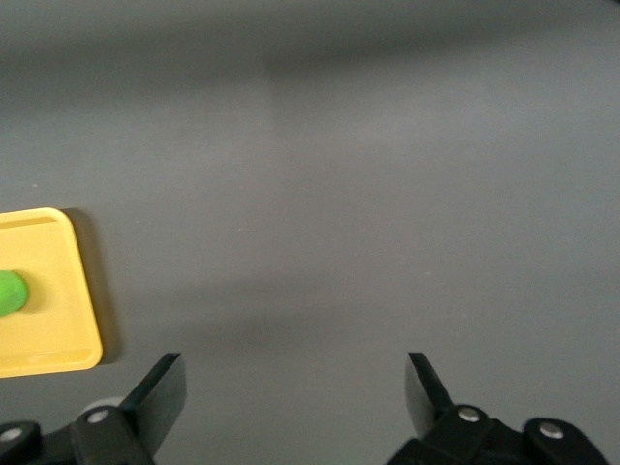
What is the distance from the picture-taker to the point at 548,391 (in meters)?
0.588

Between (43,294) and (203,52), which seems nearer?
(203,52)

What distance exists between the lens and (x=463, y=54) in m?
0.514

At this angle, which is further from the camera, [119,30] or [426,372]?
[119,30]

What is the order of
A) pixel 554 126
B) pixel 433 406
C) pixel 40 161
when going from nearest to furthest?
pixel 433 406 → pixel 554 126 → pixel 40 161

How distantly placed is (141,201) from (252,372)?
326 mm

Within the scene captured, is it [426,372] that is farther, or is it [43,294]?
[43,294]

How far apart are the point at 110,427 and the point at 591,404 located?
0.727m

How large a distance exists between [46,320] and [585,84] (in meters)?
0.897

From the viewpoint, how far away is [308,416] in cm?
62.1

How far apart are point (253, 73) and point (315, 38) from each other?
0.327 feet

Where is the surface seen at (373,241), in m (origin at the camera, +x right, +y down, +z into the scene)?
(0.092, 0.012, 0.565)

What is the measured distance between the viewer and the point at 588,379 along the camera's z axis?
58.0cm

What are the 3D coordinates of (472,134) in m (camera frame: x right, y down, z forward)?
(0.227, -0.142, 0.530)

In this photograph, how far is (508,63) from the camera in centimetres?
51.2

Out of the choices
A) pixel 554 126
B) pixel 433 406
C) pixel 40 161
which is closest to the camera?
pixel 433 406

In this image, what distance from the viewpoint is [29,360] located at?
62.7 centimetres

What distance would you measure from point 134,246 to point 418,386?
563mm

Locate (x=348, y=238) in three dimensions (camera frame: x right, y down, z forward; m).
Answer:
(0.054, 0.007, 0.566)

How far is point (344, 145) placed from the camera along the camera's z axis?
1.785 ft

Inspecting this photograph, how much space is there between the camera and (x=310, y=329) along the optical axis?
1.952ft

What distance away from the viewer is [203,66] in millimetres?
538

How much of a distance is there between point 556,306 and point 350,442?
0.394 meters
